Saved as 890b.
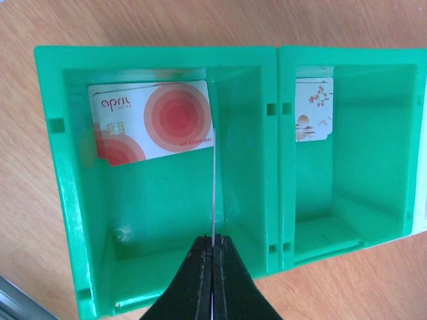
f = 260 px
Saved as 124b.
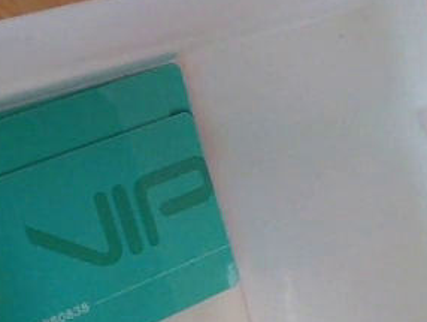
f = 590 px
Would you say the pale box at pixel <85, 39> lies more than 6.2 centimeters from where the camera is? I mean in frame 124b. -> yes
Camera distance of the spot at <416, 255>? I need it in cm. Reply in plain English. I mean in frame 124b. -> Maybe 12.4 centimeters.
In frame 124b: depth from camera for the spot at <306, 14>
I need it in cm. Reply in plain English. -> 10.2 centimeters from the camera.
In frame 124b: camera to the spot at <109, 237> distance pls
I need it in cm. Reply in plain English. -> Depth: 15.9 centimeters.
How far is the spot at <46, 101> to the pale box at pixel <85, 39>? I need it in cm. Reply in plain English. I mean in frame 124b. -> They're about 7.3 centimeters apart.
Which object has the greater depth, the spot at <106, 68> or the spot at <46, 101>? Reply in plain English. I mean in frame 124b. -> The spot at <46, 101>, I'd say.
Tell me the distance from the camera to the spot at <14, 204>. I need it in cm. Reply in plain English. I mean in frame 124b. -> Looks like 14.6 centimeters.
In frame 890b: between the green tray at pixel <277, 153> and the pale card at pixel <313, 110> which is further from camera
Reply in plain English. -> My answer is the pale card.
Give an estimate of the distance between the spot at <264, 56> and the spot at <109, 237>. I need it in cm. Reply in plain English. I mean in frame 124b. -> Just about 6.3 centimeters.
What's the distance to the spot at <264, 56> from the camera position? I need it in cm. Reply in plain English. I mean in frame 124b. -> Depth: 14.3 centimeters.
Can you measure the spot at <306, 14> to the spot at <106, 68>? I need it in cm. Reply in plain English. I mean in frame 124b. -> approx 3.7 centimeters
